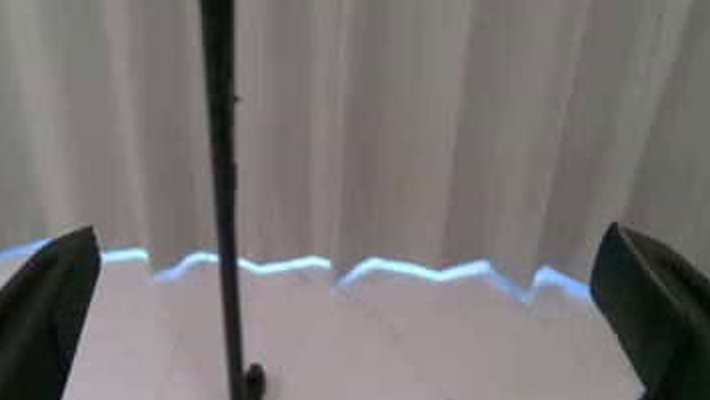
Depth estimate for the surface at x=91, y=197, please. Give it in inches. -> around 57.8 inches
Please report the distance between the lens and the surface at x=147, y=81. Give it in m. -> around 1.323 metres
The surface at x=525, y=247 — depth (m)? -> around 1.491 metres
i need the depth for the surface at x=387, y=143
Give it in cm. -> around 143.2 centimetres
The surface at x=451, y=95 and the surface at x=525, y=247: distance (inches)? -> around 15.3 inches
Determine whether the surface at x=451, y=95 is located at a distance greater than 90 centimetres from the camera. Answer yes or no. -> yes
